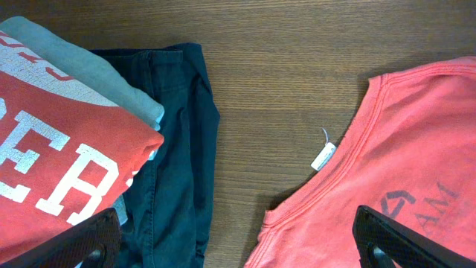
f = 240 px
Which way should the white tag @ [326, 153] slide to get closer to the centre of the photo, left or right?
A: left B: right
A

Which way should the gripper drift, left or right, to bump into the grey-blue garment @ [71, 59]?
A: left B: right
A

